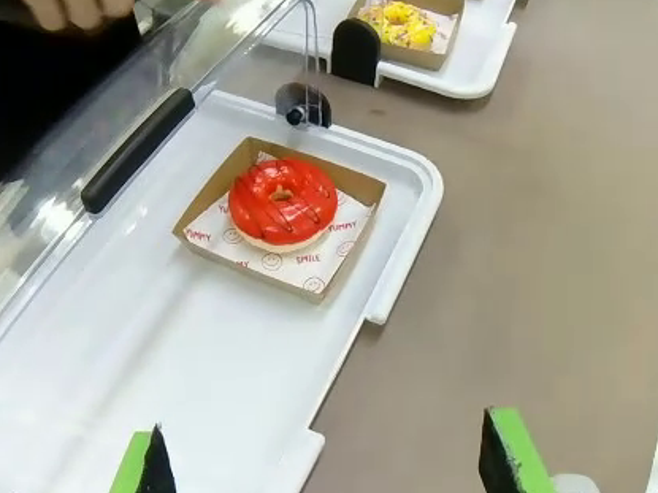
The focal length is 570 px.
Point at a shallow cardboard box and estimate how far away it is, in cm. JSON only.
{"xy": [436, 2], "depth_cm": 70.2}
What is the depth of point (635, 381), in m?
0.427
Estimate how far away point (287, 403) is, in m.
0.414
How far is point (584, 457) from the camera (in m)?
0.393
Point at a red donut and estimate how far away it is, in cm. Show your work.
Location: (283, 205)
Endpoints: (229, 204), (336, 204)
Apparent size = 336 − 229 = 107 px
Actual size ≈ 9.2 cm
Distance = focal length × actual size ÷ apparent size = 570 × 9.2 ÷ 107 = 49.0 cm
